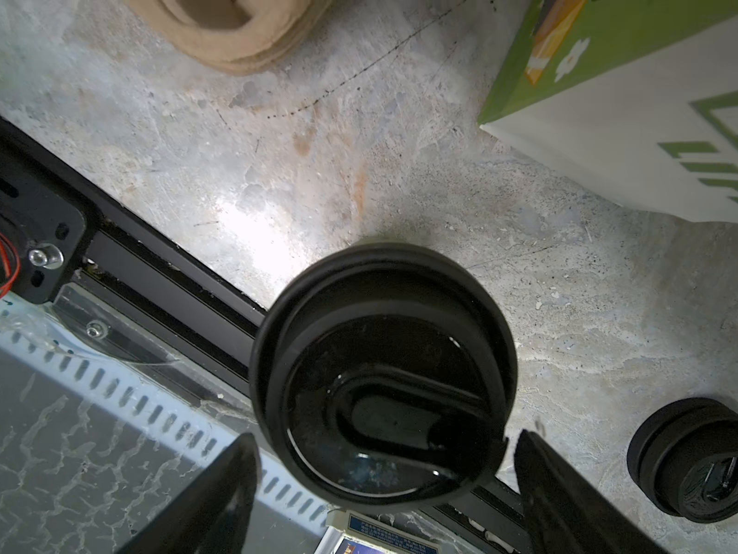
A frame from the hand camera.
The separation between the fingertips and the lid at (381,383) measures 2.1 cm.
